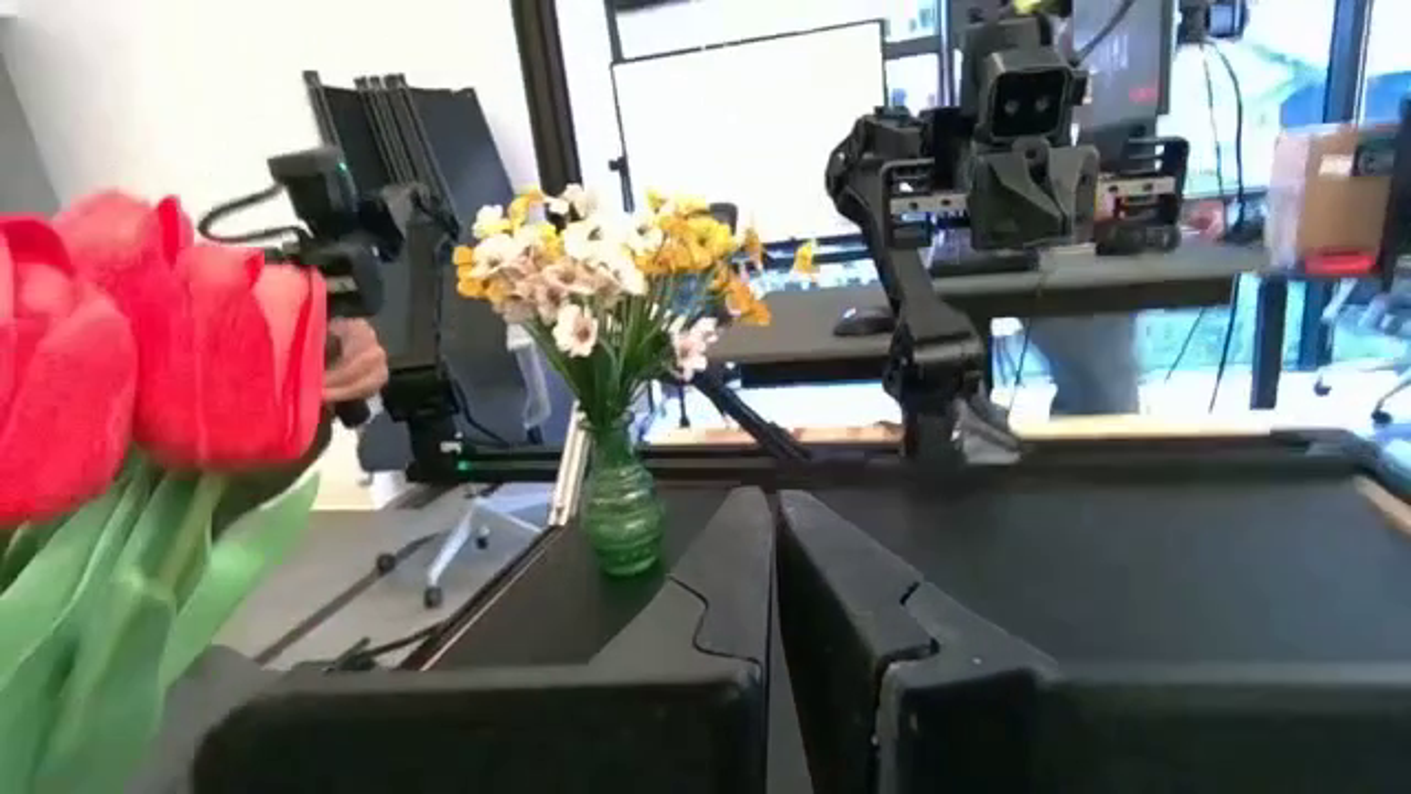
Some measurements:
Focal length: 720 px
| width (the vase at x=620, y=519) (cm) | 6.4 |
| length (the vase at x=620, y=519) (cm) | 13.8 |
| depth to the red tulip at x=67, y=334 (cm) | 11.0 |
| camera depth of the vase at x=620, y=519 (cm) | 60.6 |
